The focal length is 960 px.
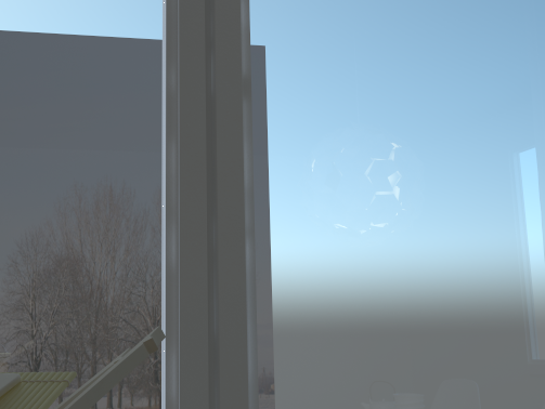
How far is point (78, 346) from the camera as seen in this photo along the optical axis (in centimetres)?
212

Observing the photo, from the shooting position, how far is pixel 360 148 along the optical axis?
238 cm

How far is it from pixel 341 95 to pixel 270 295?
526 mm

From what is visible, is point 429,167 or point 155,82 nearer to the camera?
point 155,82

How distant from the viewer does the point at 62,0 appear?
2.21 meters

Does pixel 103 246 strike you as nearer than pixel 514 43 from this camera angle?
Yes

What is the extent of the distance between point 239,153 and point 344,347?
1.68 feet

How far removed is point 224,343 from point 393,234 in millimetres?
502

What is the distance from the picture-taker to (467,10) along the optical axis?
252 centimetres

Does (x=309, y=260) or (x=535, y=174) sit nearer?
(x=309, y=260)

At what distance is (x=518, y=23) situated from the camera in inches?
101

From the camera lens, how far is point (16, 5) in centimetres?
218

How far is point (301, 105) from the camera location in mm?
2349

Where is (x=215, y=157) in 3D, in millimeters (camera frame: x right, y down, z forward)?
(-135, -111, 2255)

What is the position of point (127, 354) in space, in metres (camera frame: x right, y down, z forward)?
(-0.13, 0.13, 0.87)

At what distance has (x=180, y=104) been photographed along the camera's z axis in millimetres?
2227

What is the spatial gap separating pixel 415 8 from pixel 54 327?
1.21 m

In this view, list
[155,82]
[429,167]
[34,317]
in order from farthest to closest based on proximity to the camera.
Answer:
[429,167], [155,82], [34,317]

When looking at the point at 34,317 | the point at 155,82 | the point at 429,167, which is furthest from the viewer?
the point at 429,167

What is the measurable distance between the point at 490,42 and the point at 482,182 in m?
0.38

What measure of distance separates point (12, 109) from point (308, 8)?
0.78 meters

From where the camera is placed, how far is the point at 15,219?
6.96 feet

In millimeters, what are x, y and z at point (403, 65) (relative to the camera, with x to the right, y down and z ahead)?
(336, -355, 2444)
